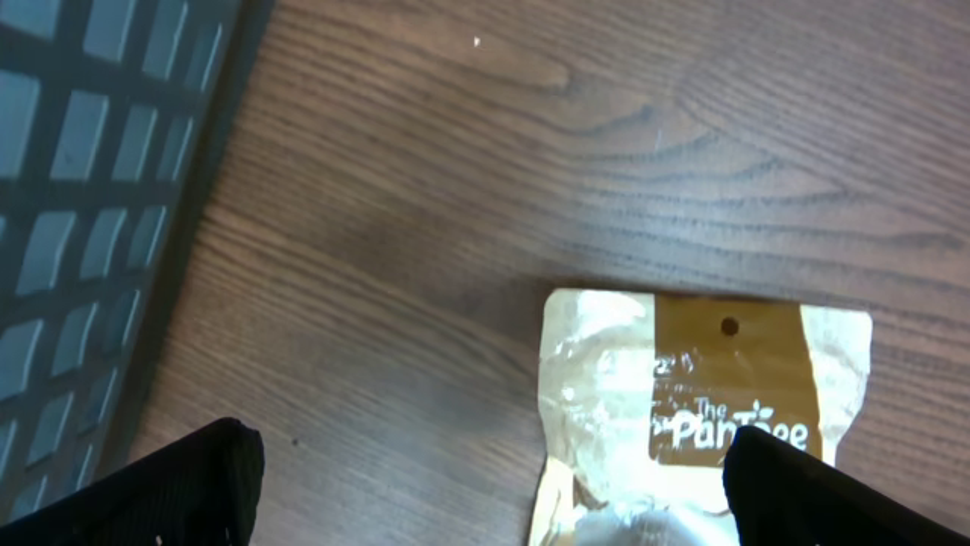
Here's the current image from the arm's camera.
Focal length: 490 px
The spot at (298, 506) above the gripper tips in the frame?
no
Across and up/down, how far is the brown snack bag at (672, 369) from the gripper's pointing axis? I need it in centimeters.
right: 7.2; down: 4.3
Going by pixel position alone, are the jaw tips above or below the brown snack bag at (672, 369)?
below
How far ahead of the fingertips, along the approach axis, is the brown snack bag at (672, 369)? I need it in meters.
0.083
